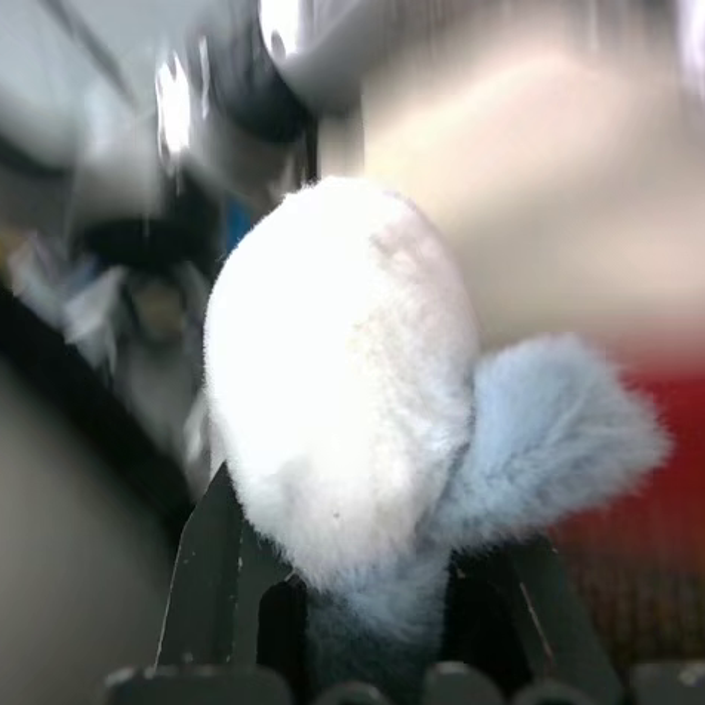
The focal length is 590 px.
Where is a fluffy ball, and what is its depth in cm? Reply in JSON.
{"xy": [342, 371], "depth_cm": 6.2}
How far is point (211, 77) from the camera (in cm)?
24.3
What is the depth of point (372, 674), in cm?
6.6
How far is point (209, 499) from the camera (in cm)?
7.2
